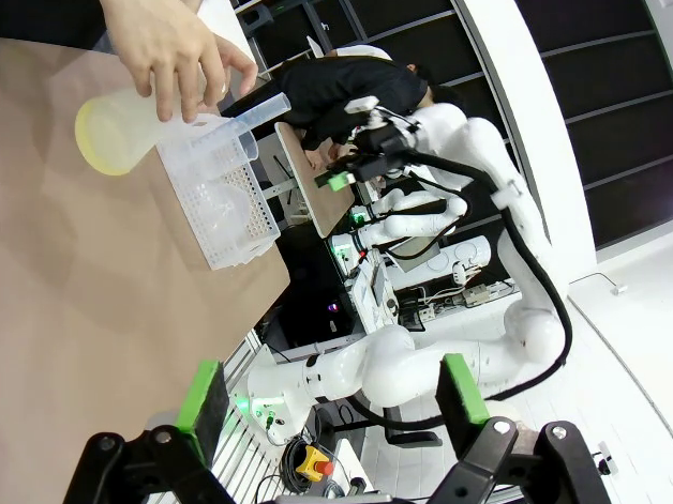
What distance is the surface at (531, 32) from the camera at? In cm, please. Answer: The depth is 366.8 cm.
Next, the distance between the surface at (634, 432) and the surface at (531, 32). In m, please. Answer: Best guess: 4.248 m.
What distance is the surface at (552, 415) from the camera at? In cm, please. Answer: 257.5 cm from the camera.
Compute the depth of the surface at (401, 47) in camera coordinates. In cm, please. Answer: Roughly 443.3 cm from the viewpoint.
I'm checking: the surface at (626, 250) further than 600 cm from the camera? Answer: no
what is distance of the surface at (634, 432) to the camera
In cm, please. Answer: Estimated at 192.7 cm.
